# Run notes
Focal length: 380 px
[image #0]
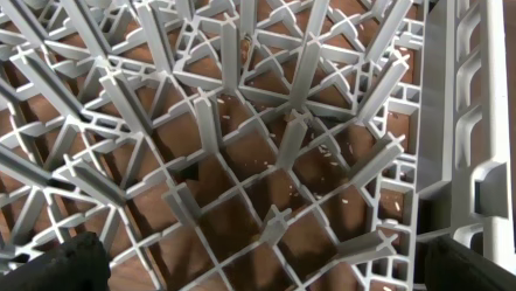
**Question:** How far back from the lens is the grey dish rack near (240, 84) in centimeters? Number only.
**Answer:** 30.0

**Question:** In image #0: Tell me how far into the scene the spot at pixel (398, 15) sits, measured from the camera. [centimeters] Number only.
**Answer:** 25.2

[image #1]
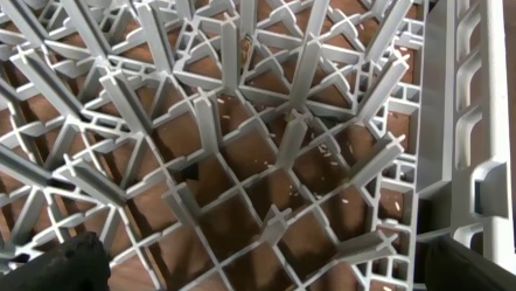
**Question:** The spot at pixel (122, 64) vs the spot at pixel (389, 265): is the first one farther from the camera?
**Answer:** yep

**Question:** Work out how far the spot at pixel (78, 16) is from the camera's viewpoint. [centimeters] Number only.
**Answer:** 25.6

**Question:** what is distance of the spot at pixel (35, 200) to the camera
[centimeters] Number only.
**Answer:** 26.5

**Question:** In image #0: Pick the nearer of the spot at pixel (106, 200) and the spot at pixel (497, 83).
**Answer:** spot at pixel (497, 83)

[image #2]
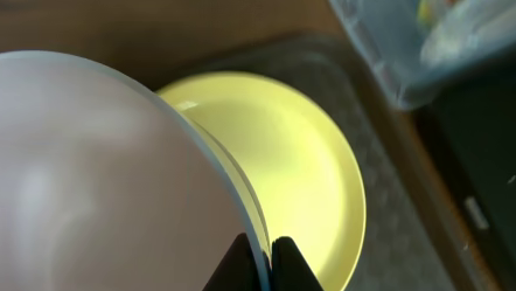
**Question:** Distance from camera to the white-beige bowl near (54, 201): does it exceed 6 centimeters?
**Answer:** yep

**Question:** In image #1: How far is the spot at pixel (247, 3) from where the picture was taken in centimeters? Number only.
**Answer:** 27.8

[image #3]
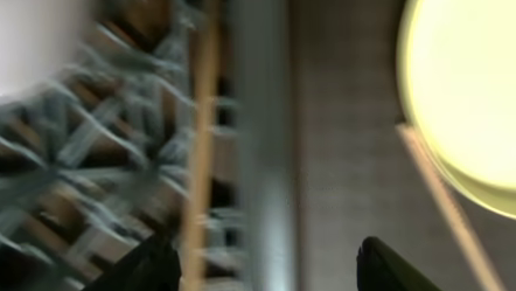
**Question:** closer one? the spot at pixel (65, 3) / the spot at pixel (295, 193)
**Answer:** spot at pixel (65, 3)

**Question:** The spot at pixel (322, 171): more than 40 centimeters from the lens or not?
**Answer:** nope

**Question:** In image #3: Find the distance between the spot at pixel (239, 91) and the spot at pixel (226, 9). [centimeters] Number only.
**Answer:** 4.4

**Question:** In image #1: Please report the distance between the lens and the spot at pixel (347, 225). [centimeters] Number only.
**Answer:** 27.8

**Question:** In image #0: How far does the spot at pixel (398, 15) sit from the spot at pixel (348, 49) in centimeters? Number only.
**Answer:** 6.3

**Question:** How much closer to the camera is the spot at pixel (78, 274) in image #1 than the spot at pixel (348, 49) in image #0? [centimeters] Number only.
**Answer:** 22.4

